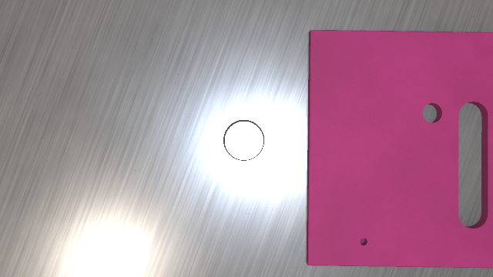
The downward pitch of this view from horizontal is 89 degrees.
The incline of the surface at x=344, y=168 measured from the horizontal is 0 degrees.
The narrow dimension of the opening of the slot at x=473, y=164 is 0.02 m.
